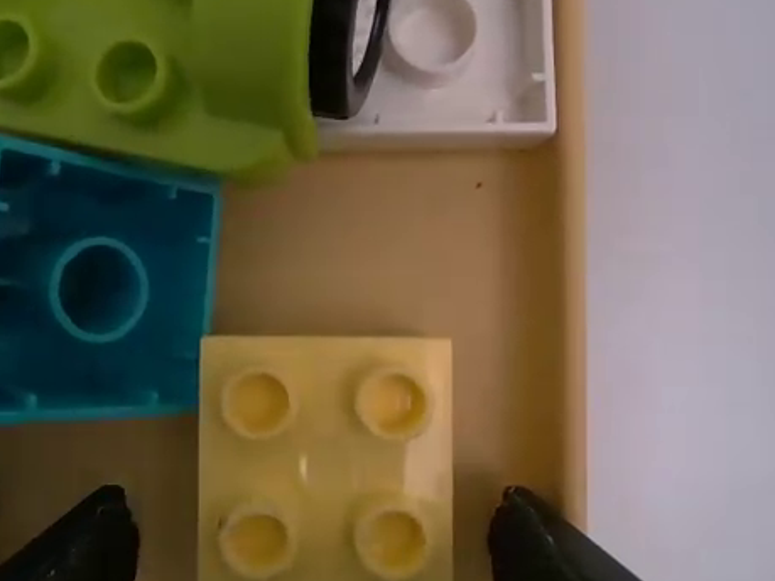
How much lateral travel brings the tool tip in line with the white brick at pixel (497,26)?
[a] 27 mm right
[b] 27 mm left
[a]
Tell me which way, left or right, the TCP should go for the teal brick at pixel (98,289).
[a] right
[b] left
[b]
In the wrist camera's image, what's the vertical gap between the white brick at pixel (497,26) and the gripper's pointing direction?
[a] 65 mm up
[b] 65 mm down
[a]
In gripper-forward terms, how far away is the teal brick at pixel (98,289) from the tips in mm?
8 mm.
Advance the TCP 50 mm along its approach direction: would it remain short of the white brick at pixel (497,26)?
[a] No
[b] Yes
[a]
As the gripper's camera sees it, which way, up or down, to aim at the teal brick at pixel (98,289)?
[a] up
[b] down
[a]
